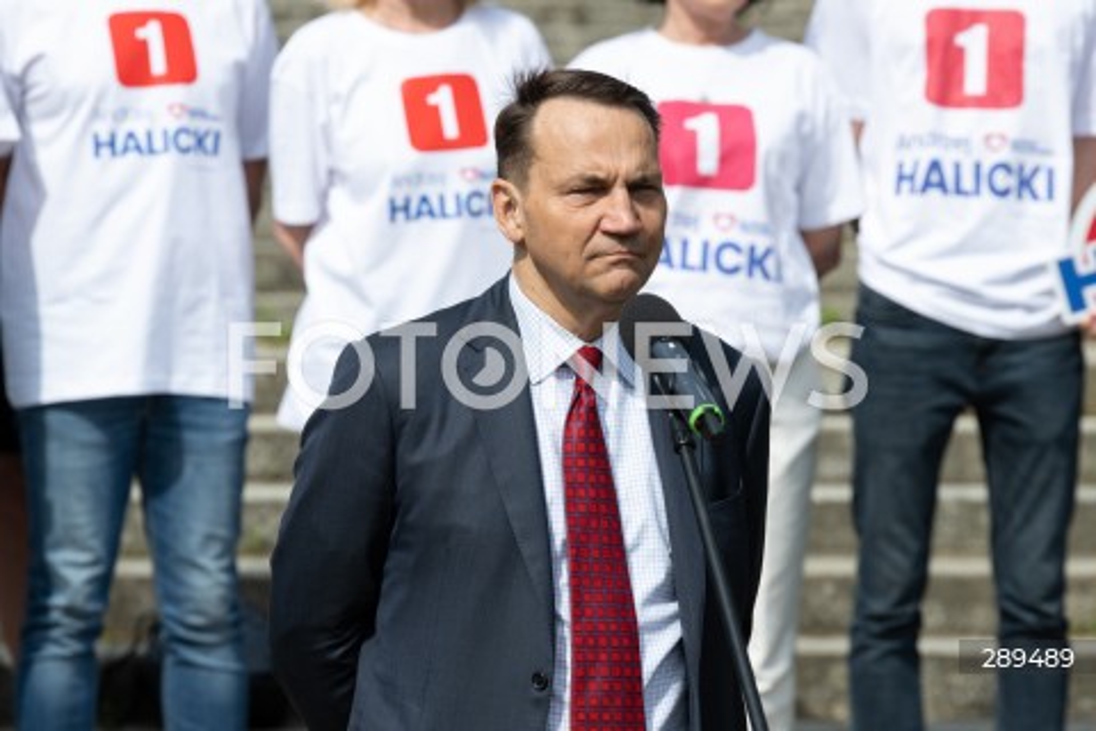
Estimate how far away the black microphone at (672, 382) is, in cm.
744.9
